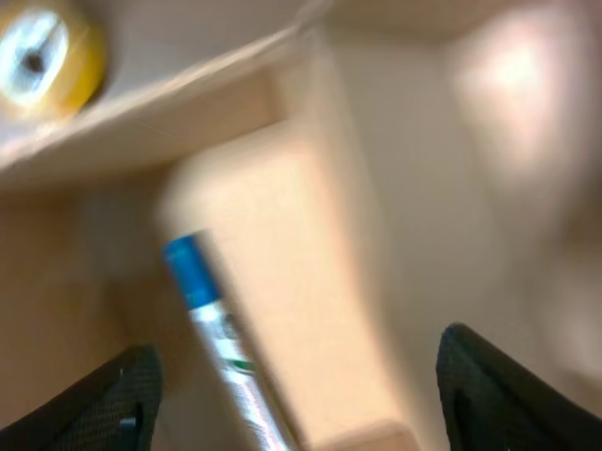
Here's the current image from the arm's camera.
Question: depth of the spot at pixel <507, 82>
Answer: 0.219 meters.

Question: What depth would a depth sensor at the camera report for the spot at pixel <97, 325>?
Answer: 0.211 meters.

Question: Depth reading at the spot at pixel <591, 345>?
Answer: 0.232 meters.

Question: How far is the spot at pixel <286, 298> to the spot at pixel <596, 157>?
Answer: 0.185 meters.

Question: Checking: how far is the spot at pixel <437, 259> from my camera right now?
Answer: 0.227 meters.

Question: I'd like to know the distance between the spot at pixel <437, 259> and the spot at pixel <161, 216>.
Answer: 0.155 meters.

